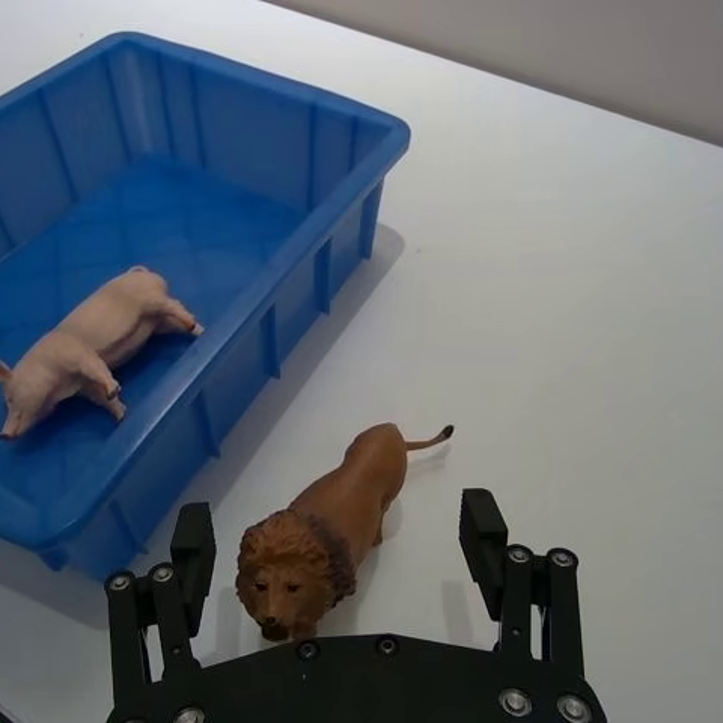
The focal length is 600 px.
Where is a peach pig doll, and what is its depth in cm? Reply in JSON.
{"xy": [88, 350], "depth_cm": 24.0}
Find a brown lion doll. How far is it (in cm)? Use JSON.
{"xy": [318, 526], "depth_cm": 16.2}
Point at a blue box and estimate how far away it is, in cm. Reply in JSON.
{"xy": [276, 119], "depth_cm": 30.6}
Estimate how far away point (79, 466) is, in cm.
24.1
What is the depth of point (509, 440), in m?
0.26
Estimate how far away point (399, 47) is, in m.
0.48
